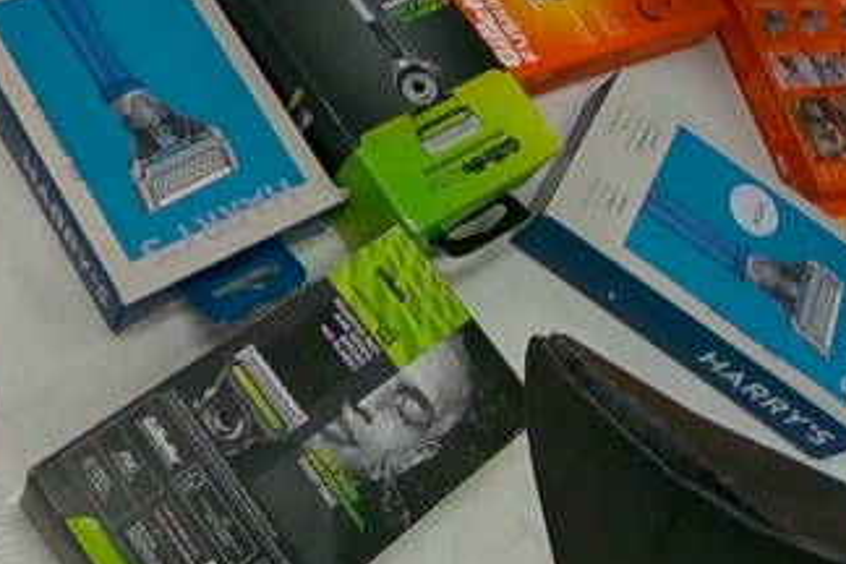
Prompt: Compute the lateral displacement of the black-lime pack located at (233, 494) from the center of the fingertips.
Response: 0.6 in left

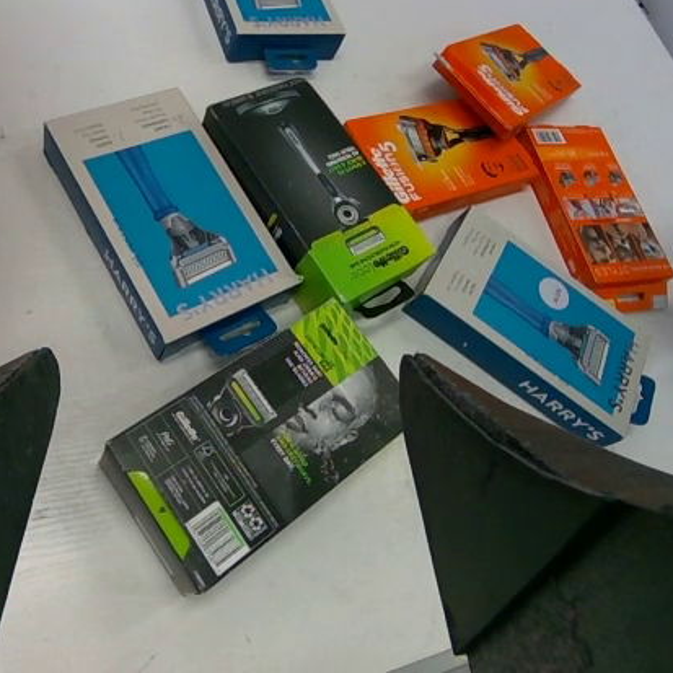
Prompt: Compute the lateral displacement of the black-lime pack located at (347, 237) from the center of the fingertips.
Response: 2.8 in right

